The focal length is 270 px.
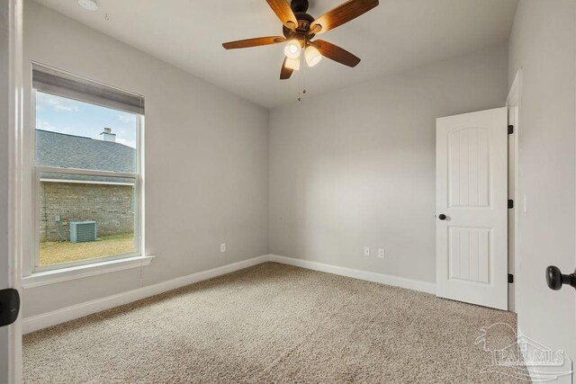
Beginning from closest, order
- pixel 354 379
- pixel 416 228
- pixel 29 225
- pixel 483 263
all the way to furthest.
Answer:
1. pixel 354 379
2. pixel 29 225
3. pixel 483 263
4. pixel 416 228

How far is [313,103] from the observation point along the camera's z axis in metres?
4.10

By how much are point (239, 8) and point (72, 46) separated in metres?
1.56

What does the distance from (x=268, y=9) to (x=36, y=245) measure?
276 centimetres

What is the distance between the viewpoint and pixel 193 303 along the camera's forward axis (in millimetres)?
2758

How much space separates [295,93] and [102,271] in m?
3.25

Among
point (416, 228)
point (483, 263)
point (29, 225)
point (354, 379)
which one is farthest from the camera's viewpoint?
point (416, 228)

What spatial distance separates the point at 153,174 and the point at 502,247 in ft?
12.2

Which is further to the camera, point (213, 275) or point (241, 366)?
point (213, 275)

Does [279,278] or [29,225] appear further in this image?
[279,278]

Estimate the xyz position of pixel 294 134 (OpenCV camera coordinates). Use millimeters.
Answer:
(110, -935, 4320)

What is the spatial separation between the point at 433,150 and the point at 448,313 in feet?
5.71

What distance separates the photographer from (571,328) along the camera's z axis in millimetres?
1031

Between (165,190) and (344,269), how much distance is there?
2574 mm

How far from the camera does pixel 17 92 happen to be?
0.57m

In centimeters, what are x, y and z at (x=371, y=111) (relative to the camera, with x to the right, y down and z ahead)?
(111, -108, 356)

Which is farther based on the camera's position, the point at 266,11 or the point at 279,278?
the point at 279,278

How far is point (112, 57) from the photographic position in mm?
2654

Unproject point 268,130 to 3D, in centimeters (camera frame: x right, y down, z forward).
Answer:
(-34, -107, 464)

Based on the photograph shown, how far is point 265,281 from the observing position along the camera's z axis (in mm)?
3494

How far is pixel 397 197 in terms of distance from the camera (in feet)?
11.0

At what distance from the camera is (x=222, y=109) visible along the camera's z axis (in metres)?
3.83

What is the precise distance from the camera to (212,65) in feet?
10.4
